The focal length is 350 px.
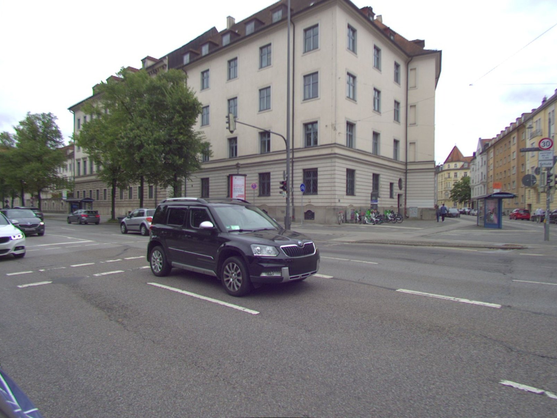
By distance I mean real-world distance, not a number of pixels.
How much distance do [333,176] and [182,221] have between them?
75.8 ft

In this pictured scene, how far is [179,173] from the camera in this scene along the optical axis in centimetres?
2858

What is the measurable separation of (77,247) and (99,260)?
4050 mm

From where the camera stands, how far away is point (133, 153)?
24.8m

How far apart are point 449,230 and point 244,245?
21100 millimetres

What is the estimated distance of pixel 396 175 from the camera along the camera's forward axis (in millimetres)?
38225

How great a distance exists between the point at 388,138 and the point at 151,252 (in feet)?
110

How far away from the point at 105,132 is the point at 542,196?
62.8 metres

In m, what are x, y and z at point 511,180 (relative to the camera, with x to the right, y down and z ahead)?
(47.61, -5.66, 70.93)

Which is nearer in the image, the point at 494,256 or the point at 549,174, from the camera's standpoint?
the point at 494,256

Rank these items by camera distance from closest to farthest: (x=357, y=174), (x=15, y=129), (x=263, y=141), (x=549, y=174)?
(x=357, y=174), (x=263, y=141), (x=15, y=129), (x=549, y=174)

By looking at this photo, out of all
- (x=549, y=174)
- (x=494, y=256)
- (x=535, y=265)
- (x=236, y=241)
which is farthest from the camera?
(x=549, y=174)

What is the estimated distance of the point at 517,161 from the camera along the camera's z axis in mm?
67888

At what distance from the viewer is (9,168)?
4903cm

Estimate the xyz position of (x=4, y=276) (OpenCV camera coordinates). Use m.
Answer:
(-6.14, 1.46, 7.79)

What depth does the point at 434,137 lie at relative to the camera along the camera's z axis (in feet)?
127

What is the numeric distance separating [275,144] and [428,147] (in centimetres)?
1798

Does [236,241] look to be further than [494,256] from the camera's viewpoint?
No

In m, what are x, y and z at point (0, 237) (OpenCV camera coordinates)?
(-8.59, 0.84, 10.73)

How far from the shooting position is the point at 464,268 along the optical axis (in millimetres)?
8648

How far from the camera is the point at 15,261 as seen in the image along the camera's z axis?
10.0 m

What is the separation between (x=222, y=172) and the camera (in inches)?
1499

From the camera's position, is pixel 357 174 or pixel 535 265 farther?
pixel 357 174
